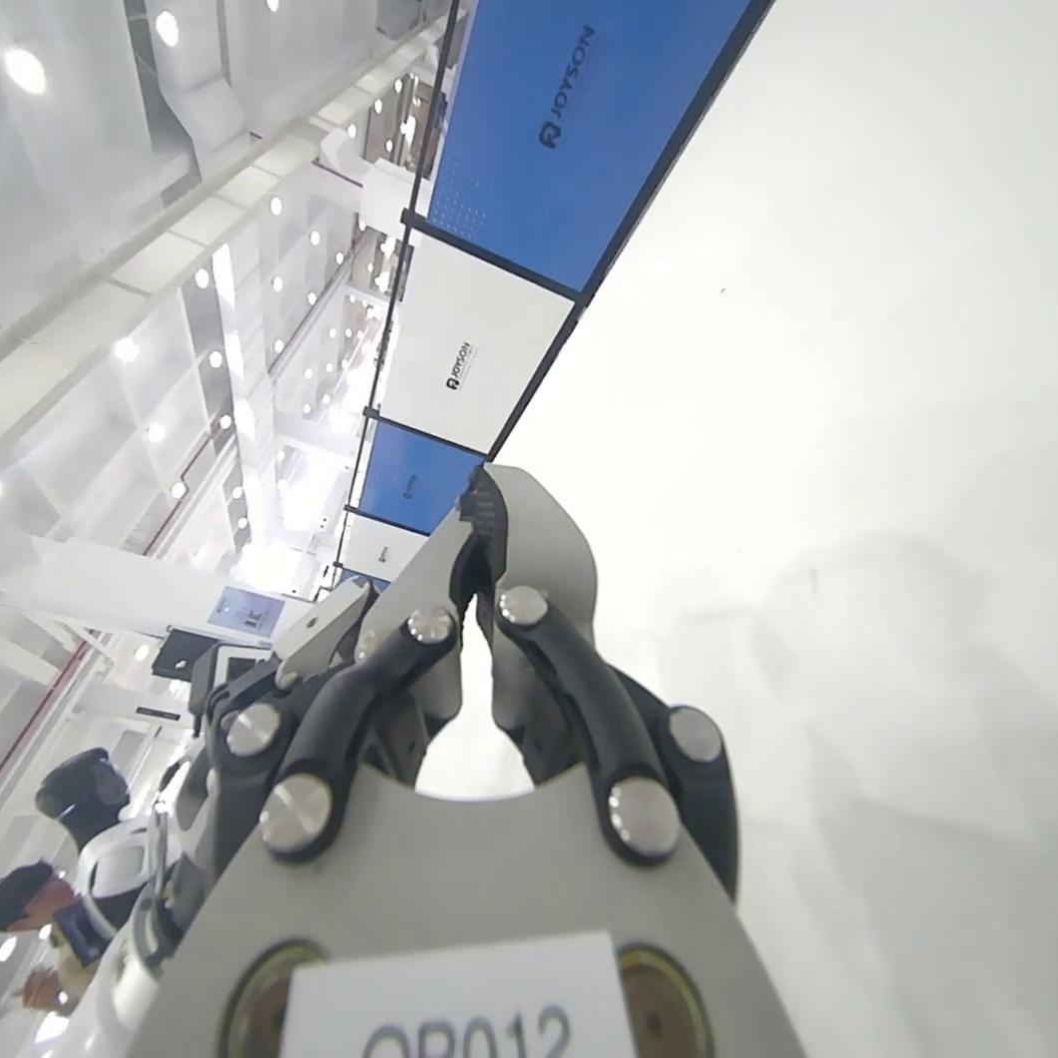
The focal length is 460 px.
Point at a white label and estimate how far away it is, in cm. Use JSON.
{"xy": [547, 997], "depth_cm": 4.4}
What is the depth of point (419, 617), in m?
0.089
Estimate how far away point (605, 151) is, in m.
1.884
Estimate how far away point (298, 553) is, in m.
6.538
